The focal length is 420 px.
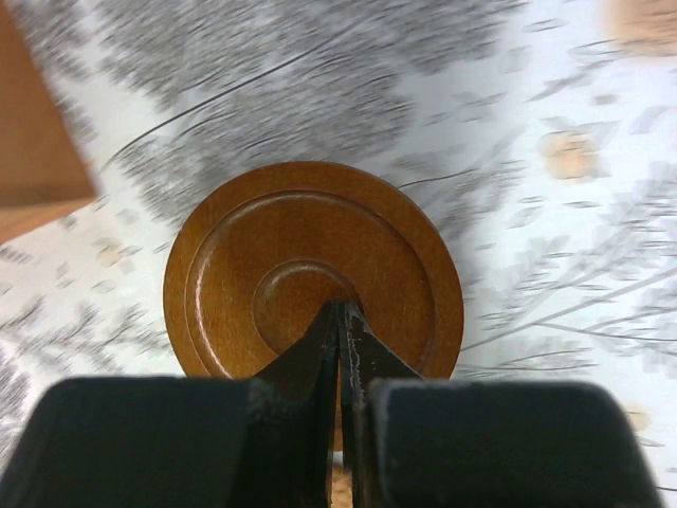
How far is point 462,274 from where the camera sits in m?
0.15

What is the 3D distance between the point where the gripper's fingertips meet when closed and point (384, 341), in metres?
0.02

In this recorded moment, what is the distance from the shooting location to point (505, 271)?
0.14 metres

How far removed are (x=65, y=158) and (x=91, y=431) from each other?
0.15 m

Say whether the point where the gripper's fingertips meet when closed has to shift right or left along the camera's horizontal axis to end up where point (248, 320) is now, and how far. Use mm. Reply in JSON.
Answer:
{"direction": "left", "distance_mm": 33}

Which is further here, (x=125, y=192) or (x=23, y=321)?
(x=23, y=321)

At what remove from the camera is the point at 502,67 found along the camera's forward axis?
13.0 cm

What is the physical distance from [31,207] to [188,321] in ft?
0.20

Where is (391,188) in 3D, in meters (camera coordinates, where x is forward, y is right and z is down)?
(0.132, 0.016, -0.022)

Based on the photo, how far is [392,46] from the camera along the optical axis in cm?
13.3

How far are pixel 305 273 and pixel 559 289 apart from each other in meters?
0.09

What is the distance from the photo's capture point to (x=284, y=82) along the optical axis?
0.462 feet

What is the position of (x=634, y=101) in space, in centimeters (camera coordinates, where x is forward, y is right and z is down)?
(12.6, 9.0, -4.9)

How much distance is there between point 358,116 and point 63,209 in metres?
0.11

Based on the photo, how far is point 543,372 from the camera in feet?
0.49

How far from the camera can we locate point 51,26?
0.486 feet

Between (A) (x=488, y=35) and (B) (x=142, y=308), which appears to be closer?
(A) (x=488, y=35)

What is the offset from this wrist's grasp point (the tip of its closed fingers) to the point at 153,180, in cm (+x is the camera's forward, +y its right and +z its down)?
(0.7, -7.1, -4.8)

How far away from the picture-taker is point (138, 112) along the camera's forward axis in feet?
0.49

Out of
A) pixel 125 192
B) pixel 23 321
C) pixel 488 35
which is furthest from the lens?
pixel 23 321

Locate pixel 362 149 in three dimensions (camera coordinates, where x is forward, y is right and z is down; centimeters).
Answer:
(14.2, 0.7, -3.7)

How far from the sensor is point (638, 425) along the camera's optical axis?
0.15 metres

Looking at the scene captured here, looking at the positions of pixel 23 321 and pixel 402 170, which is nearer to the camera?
pixel 402 170

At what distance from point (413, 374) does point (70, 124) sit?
6.17 inches

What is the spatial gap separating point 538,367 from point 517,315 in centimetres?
2.2

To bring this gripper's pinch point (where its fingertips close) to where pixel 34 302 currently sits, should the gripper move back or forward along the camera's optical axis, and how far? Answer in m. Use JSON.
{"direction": "forward", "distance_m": 0.029}

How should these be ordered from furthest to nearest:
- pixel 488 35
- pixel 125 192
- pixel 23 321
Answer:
pixel 23 321 → pixel 125 192 → pixel 488 35
